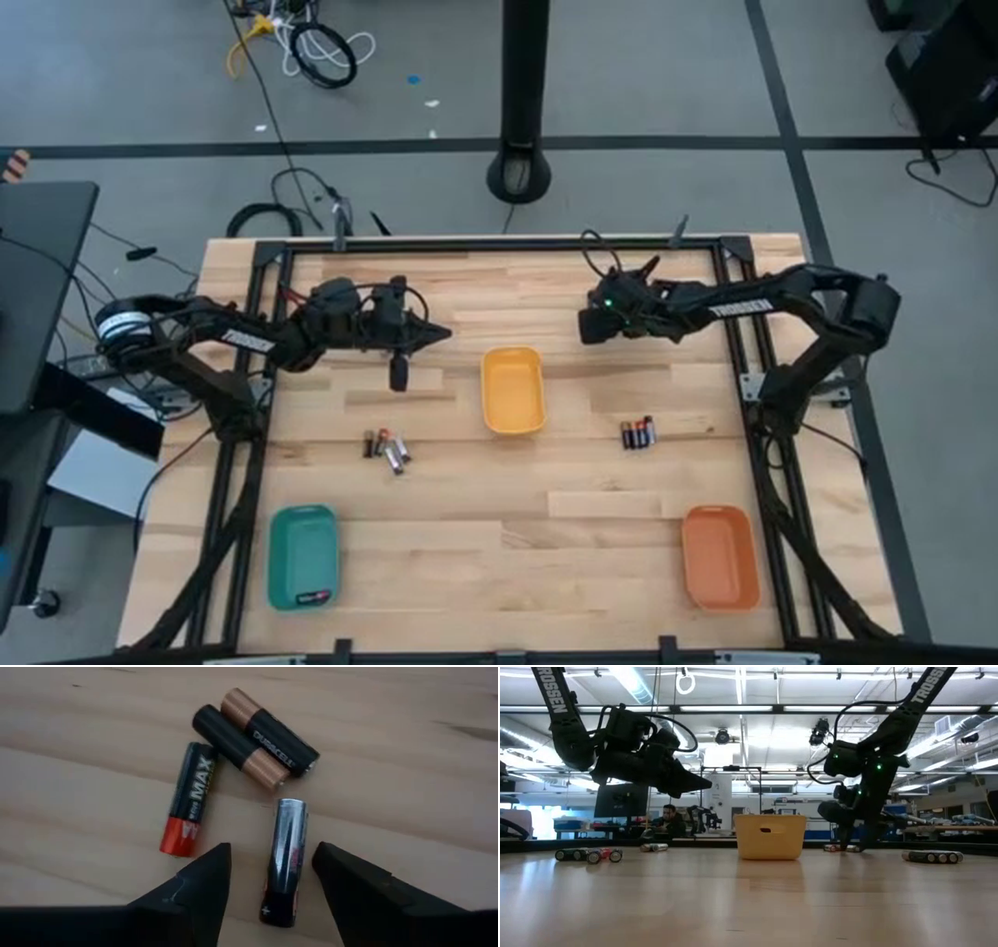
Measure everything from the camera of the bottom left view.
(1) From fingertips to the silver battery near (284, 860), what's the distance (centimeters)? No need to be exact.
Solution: 1 cm
